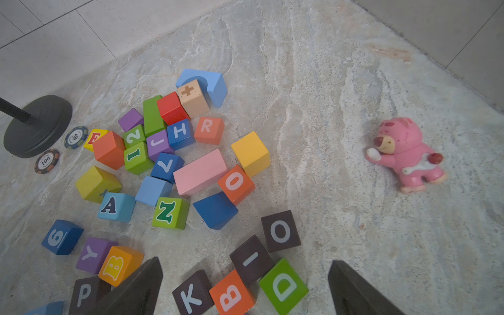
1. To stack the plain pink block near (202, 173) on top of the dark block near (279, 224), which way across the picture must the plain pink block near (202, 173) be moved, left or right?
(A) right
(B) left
A
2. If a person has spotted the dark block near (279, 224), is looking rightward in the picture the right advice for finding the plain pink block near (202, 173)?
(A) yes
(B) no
B
